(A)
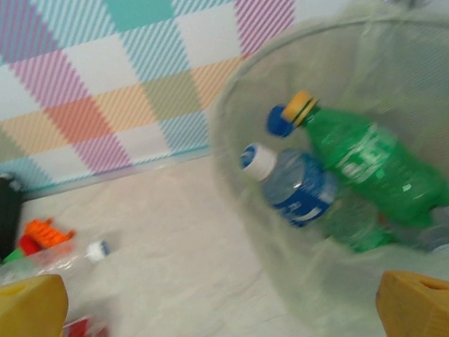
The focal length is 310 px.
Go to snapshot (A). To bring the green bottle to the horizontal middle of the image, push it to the left.
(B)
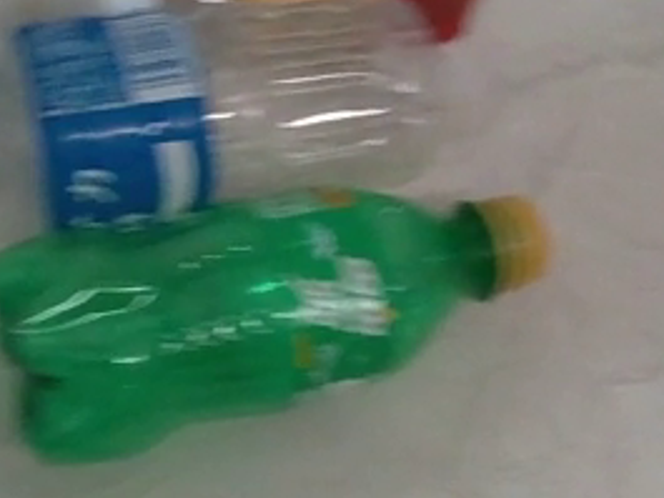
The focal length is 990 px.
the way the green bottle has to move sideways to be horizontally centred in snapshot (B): right.
